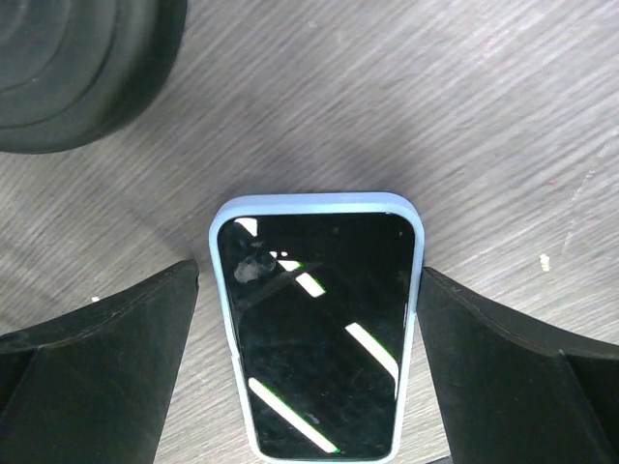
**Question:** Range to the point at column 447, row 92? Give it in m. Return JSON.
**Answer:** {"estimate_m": 0.117}

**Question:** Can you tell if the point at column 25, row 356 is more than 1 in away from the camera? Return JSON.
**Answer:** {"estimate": true}

